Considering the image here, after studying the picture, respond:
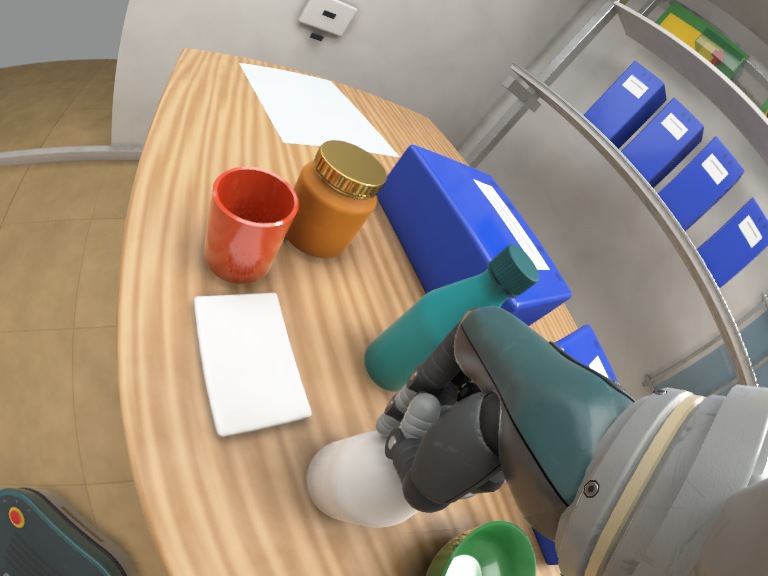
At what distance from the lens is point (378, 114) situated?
0.75 m

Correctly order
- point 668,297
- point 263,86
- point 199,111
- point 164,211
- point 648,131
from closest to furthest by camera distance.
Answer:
point 164,211, point 199,111, point 263,86, point 648,131, point 668,297

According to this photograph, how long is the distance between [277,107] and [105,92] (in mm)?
2058

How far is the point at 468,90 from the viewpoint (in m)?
1.60

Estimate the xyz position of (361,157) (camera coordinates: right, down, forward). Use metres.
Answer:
(-0.024, -0.138, 0.308)

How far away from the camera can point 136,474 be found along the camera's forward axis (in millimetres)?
140

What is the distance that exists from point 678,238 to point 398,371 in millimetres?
1010

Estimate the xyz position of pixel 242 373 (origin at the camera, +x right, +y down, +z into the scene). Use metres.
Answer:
(-0.111, 0.067, 0.221)

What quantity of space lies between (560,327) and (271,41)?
150.4 centimetres

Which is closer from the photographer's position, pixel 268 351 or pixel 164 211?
pixel 268 351

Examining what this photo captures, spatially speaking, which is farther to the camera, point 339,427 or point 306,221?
point 306,221

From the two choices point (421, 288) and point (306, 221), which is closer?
point (306, 221)

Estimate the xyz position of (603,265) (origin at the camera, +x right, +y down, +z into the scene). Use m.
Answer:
(1.160, -0.119, 1.357)

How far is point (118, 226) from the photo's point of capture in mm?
923

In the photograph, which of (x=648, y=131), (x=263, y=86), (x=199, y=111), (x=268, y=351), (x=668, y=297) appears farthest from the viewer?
(x=668, y=297)

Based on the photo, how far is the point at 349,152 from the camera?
302 millimetres

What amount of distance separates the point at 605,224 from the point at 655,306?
1.659 feet

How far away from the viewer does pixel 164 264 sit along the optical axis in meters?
0.24

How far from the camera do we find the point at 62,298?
26.06 inches

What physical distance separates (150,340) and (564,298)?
0.51 metres

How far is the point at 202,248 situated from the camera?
273 millimetres

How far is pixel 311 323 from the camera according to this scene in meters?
0.30

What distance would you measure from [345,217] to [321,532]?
0.932 ft
